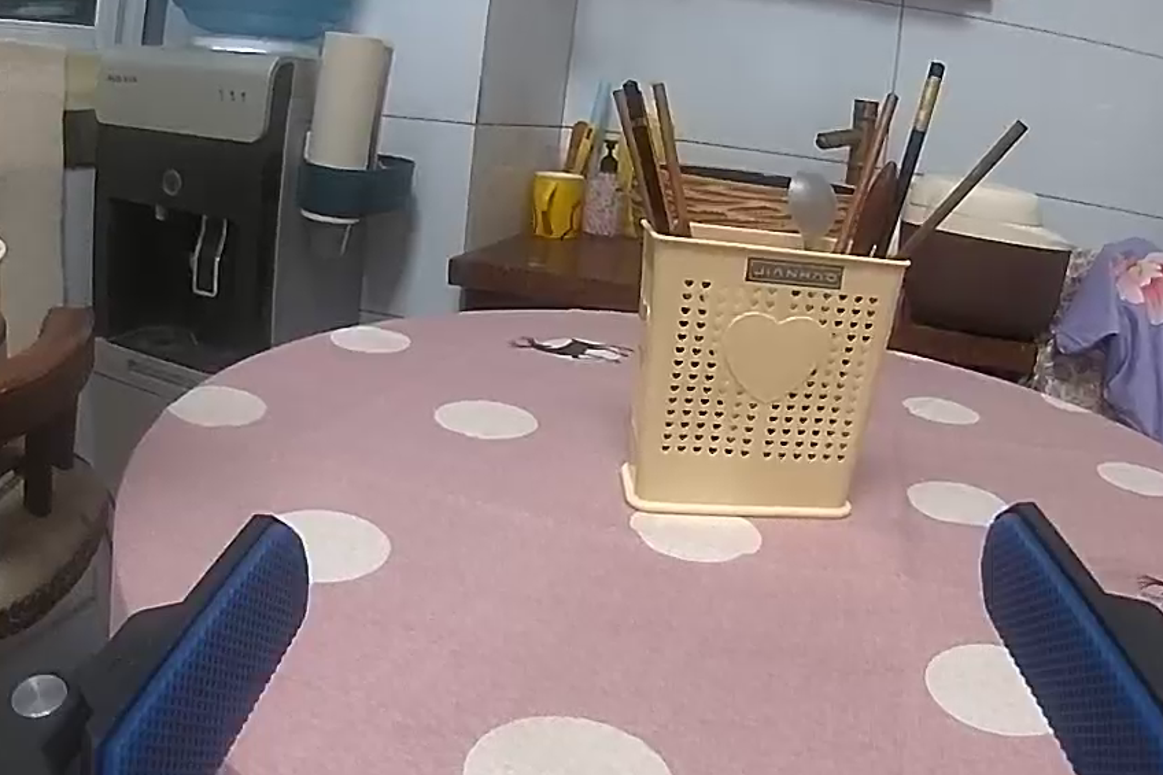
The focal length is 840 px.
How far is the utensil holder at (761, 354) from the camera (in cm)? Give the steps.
Actual span ≈ 13.4 cm
Opposite edges: (636, 364), (875, 385)
Span in the image = √((875 − 636)² + (385 − 364)²) = 240 px
Distance = focal length × actual span / span in the image = 840 × 13.4 / 240 = 46.9 cm
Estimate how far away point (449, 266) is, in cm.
112.6
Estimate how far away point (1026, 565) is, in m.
0.096
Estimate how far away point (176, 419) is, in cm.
47.2
